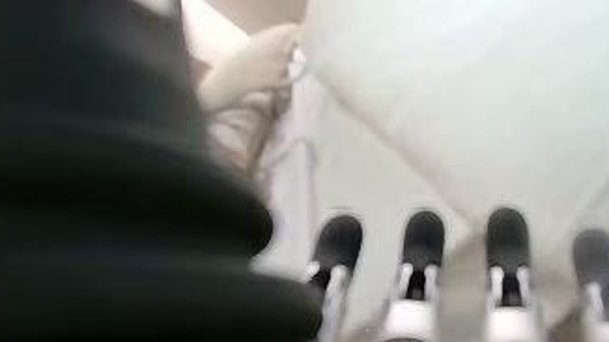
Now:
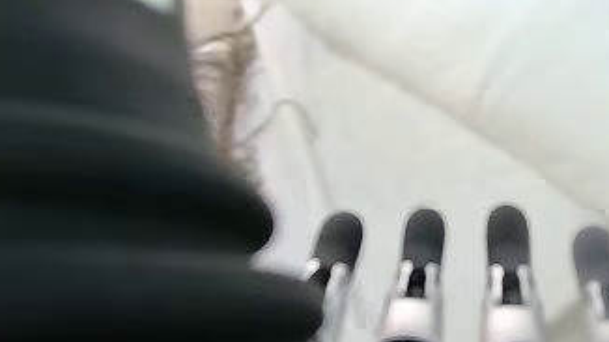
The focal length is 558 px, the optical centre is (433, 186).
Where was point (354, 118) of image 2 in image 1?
[344, 152]
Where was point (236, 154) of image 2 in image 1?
[257, 176]
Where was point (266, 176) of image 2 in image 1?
[276, 192]
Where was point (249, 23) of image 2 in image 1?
[290, 82]
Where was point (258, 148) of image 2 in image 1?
[275, 173]
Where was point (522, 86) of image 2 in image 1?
[425, 124]
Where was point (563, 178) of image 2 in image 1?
[440, 181]
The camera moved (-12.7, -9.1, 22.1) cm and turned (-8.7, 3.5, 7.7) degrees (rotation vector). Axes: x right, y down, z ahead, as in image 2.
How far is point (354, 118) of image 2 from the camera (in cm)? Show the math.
Same point in image 1: (344, 152)
Lens distortion: small
Corrected for the turn = (344, 152) rotated by (8.7, -3.5, -7.7) degrees = (297, 80)
Parallax in x = 297 - 354 = -57 px
Pixels from centre = 297 - 433 = -136 px
Depth = (focal length · move right - pixels from centre · move ahead) / parallax = (558 · (-12.7) - (-136) · 22.1) / (-57) = (-7086.6 - (-3005.6)) / (-57) = -4081 / (-57) = 71.6 cm
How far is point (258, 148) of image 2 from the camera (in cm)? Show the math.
Same point in image 1: (275, 173)
Lens distortion: small
Corrected for the turn = (275, 173) rotated by (8.7, -3.5, -7.7) degrees = (229, 111)
Parallax in y = 111 - 148 = -37 px
Pixels from centre = 111 - 186 = -75 px
Depth = (focal length · move down - pixels from centre · move ahead) / parallax = (558 · (-9.1) - (-75) · 22.1) / (-37) = (-5077.8 - (-1657.5)) / (-37) = -3420.3 / (-37) = 92.4 cm
